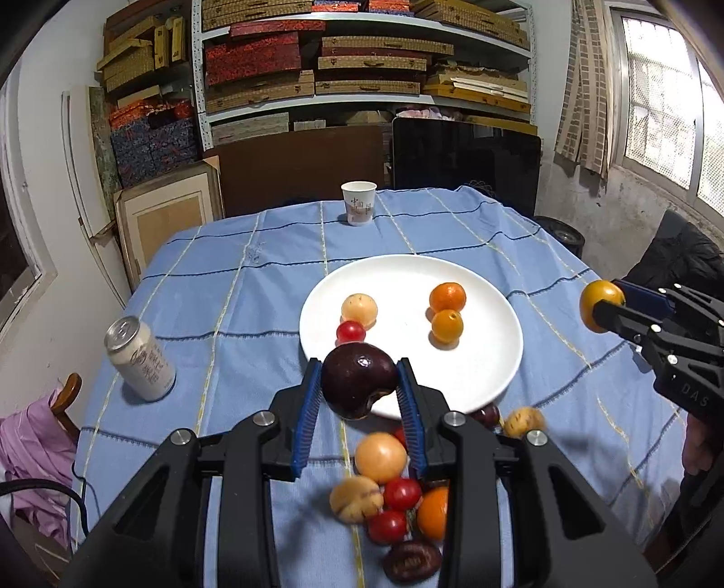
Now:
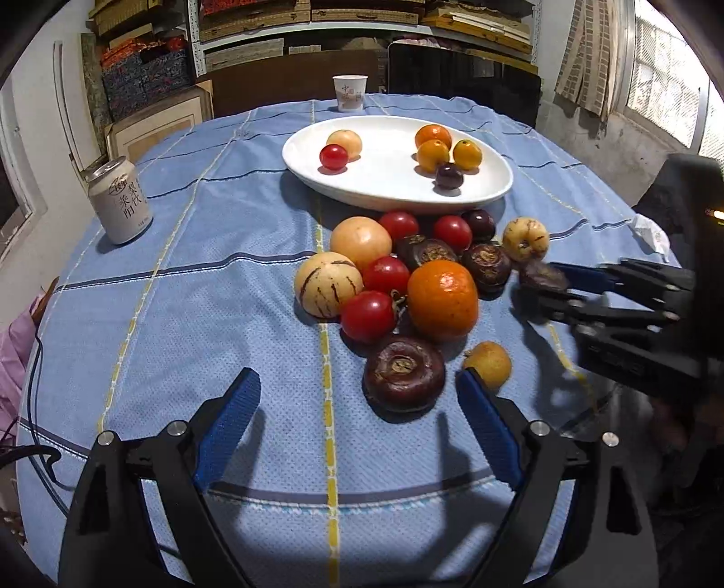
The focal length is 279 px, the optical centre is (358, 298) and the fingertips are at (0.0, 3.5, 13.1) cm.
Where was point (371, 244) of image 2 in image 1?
[390, 465]
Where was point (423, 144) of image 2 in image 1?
[438, 314]
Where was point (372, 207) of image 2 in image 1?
[390, 417]
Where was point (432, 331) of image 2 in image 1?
[433, 539]
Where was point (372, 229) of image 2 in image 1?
[390, 447]
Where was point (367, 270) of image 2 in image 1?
[387, 489]
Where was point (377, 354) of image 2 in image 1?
[394, 556]
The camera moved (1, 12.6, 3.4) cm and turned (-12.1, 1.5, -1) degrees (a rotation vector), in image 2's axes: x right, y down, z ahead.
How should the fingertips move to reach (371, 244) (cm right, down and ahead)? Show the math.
Same point in image 1: (390, 465)
Lens distortion: too large to triangulate
Depth ≈ 18.3 cm
Right of the camera = (x - centre x) × depth / focal length = (371 - 358) × 18.3 / 279 = 0.9 cm
Down from the camera = (y - centre y) × depth / focal length = (244 - 298) × 18.3 / 279 = -3.5 cm
Offset = (right, down, depth) - fingertips = (0.9, -3.5, 18.3) - (0.0, 3.5, 13.1) = (0.9, -7.0, 5.2) cm
Would closing now pinch that exact spot? no
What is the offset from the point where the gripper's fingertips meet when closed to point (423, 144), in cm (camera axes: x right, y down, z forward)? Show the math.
Same point in image 1: (438, 314)
Lens distortion: too large to triangulate
Depth ≈ 26.3 cm
Right of the camera ≈ 7.1 cm
Down from the camera ≈ -16.7 cm
Offset = (right, down, depth) - fingertips = (7.1, -16.7, 26.3) - (0.0, 3.5, 13.1) = (7.1, -20.2, 13.2) cm
Would closing now pinch that exact spot? no
